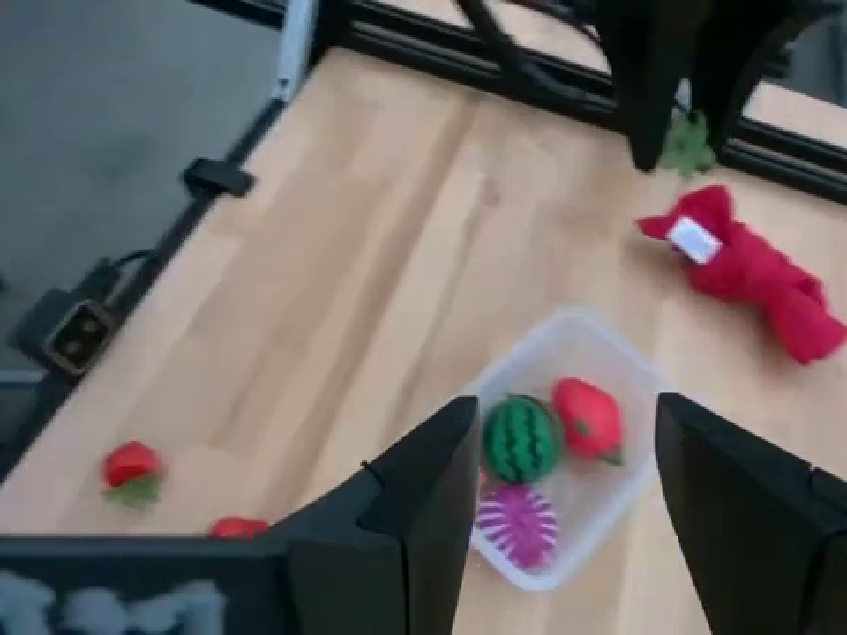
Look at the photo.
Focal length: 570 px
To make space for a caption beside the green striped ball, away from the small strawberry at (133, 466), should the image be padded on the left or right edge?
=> Right.
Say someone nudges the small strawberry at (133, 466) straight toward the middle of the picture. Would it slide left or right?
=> Right.
